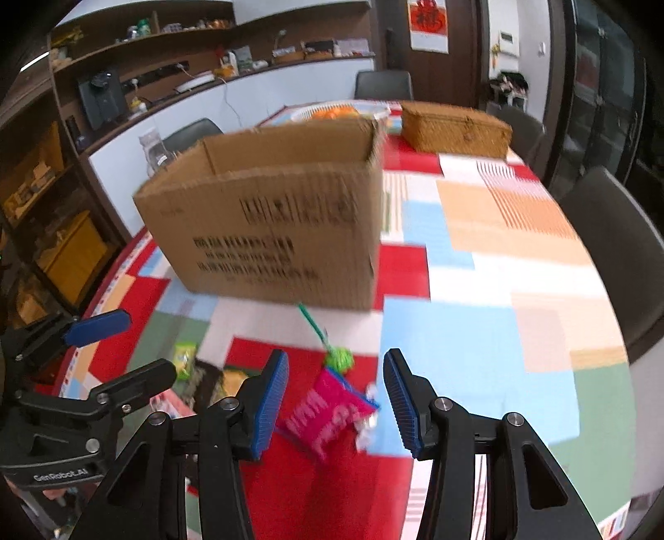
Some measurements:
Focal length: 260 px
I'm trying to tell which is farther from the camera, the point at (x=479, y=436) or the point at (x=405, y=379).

the point at (x=405, y=379)

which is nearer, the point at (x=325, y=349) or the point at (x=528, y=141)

the point at (x=325, y=349)

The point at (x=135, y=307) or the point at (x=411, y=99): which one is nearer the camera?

the point at (x=135, y=307)

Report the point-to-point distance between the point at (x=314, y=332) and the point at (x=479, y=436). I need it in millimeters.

196 mm

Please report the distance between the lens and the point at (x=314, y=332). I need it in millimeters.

248 mm

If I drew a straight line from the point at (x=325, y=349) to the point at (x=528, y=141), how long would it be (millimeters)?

775 mm

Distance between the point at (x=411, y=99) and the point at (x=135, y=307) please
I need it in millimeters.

1763 mm

